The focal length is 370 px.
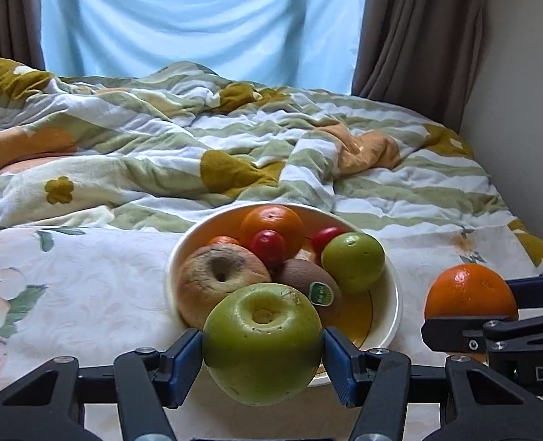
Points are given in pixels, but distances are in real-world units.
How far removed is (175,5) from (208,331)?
1.475 m

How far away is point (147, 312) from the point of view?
0.983 ft

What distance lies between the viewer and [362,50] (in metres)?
1.312

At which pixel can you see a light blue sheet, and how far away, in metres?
(203, 2), 1.263 metres

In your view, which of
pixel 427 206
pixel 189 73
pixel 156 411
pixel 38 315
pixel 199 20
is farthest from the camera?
pixel 199 20

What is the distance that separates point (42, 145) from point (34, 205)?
21.1 cm

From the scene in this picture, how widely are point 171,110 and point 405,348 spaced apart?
90.4 centimetres

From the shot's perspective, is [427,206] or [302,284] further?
[427,206]

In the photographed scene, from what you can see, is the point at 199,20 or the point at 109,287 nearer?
the point at 109,287

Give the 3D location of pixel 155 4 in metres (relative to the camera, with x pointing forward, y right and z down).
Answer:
(1.243, -0.444, -0.861)

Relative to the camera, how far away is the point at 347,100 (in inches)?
47.81

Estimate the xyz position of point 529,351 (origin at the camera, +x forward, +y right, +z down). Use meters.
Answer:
(0.099, 0.089, 0.042)

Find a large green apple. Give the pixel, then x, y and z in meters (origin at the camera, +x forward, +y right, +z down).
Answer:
(263,343), at (0.126, -0.003, 0.043)

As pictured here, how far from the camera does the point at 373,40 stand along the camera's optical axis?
1261 millimetres

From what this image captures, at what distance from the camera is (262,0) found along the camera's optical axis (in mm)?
1276

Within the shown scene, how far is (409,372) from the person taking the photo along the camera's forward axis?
0.297 ft

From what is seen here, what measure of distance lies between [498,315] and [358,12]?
1493 millimetres

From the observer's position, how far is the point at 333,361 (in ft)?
0.406

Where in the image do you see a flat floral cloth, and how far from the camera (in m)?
(88,293), 0.306 m

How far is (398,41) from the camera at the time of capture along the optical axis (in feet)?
3.968
